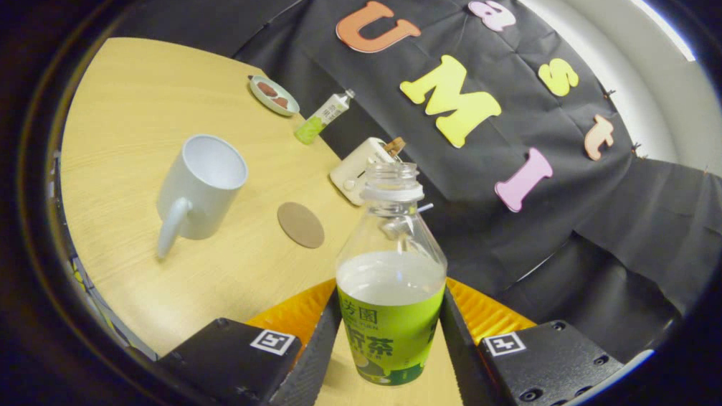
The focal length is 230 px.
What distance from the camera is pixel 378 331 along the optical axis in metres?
0.106

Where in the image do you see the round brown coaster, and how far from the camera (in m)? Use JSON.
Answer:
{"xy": [300, 225], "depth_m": 0.403}

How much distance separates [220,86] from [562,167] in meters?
1.279

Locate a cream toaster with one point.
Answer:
(361,173)

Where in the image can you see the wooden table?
(144, 97)

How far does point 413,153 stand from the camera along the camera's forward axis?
31.37 inches

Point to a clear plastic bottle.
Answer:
(389, 277)

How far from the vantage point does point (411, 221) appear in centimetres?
11.3

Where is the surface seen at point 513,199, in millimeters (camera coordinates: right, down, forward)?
(592, -6, 766)

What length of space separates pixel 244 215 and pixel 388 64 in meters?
0.778

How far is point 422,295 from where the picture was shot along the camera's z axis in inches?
4.03

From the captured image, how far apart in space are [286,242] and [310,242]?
0.049 m

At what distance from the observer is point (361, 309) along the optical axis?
0.107m

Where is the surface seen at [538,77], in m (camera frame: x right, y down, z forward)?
(0.706, -0.589, 0.585)

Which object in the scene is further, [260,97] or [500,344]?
[260,97]

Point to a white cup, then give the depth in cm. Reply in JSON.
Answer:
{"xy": [200, 186], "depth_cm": 17.7}

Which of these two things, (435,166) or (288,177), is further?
(435,166)

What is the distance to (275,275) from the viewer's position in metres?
0.283

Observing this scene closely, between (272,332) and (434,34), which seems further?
(434,34)

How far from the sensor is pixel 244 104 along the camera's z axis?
520 mm

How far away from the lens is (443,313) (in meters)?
0.113

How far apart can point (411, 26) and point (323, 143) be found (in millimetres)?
658
